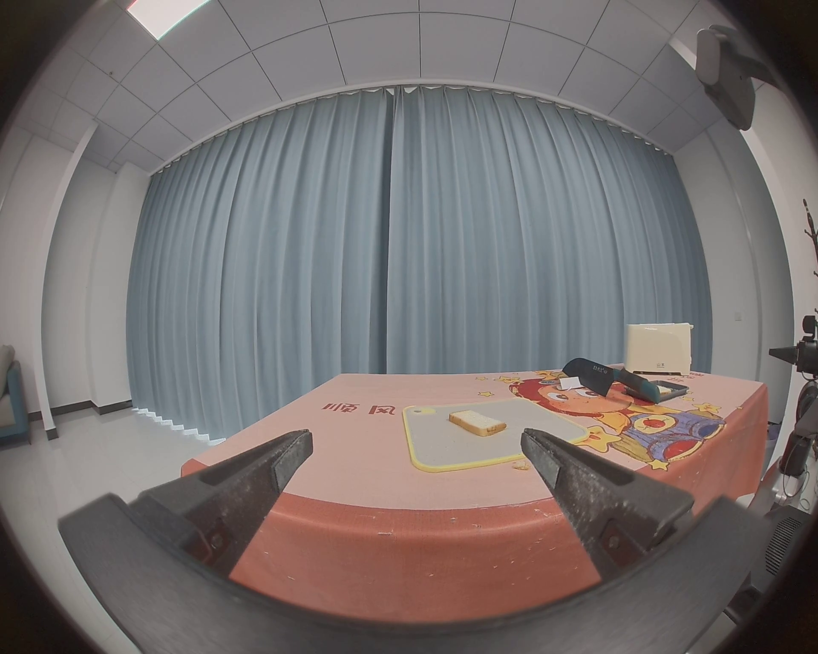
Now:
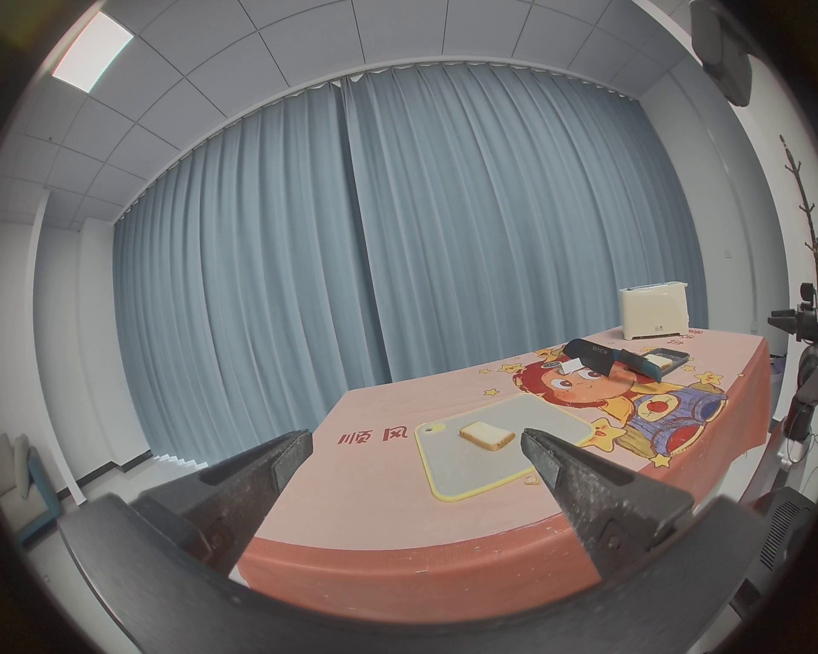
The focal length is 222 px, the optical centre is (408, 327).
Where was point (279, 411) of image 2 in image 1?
[267, 386]
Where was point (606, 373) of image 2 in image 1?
[603, 394]
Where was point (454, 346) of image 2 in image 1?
[455, 358]
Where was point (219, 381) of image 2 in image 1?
[216, 346]
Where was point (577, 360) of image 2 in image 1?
[575, 379]
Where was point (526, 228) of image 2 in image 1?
[544, 258]
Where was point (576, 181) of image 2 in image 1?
[600, 222]
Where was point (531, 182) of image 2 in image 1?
[557, 216]
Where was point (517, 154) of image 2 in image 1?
[547, 187]
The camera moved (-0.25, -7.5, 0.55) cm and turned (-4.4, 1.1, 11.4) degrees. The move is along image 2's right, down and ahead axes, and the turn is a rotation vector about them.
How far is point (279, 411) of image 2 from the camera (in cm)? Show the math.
In image 1: (267, 386)
Lens distortion: too large to triangulate
Estimated depth ≈ 129.1 cm
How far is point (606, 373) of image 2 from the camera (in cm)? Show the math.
In image 1: (603, 394)
Lens distortion: too large to triangulate
Estimated depth ≈ 38.9 cm
